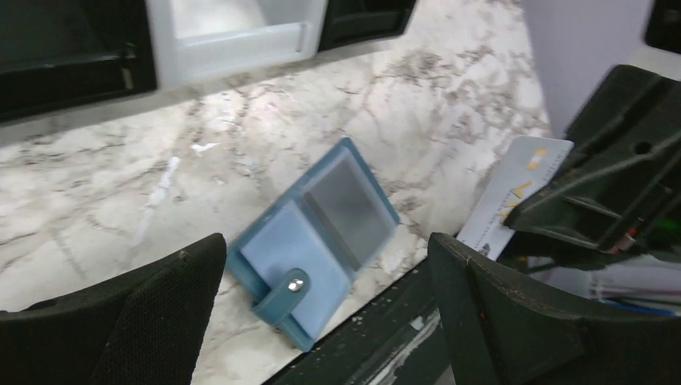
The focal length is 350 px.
Prompt: Where would you grab the white credit card @ x=535, y=156, its right or left side, to pull it out toward the nearest side edge of the image?
[A] right
[B] left
Response: [A]

Prompt: If you had to point to where the white credit card @ x=535, y=156 isn't, would you point left or right of centre?
[A] left
[B] right
Response: [A]

